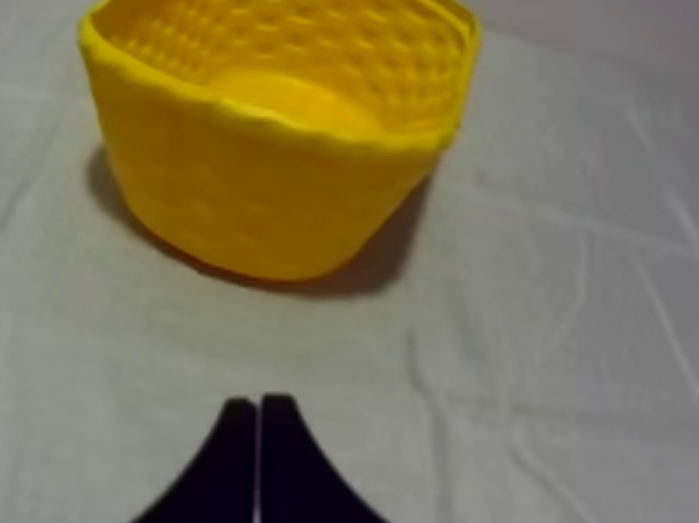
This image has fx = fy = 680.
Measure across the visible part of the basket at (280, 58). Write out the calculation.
Physical span ≈ 16.1 cm
Opposite edges: (83, 55), (441, 151)
Span in pixels = √((441 − 83)² + (151 − 55)²) = 371 px
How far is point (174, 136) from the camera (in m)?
0.280
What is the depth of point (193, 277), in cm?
34.0
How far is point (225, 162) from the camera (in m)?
0.281
